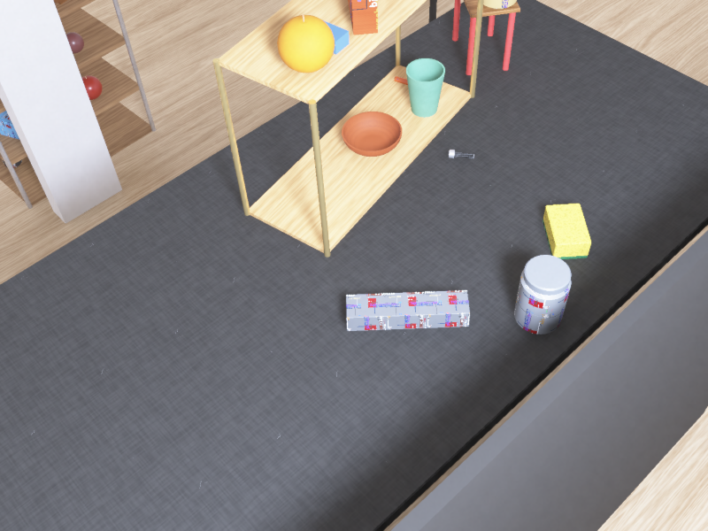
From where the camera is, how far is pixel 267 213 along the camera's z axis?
56.15 inches

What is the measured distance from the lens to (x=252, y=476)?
112.5 centimetres

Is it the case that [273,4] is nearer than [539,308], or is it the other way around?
[539,308]

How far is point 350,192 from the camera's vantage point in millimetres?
1451

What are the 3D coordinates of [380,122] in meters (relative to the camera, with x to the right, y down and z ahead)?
(0.051, -0.268, 1.540)

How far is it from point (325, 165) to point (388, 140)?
0.130 meters

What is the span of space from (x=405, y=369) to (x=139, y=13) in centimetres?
275.1

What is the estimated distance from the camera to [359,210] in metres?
1.423

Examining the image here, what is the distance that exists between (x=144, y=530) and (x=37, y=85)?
1665 mm

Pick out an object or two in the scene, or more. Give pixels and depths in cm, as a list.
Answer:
- cup (425, 91): 151.1 cm
- bowl (372, 134): 154.0 cm

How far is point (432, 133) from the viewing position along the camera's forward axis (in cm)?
154.1

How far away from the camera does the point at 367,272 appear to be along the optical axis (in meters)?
1.345

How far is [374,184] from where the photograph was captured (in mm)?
1461

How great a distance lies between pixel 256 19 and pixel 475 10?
6.739ft

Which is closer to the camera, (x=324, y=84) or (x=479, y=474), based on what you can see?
(x=479, y=474)

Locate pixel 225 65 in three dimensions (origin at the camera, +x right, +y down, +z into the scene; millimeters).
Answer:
(-185, -287, 1183)

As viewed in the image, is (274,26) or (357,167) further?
(357,167)

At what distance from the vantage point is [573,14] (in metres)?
3.359
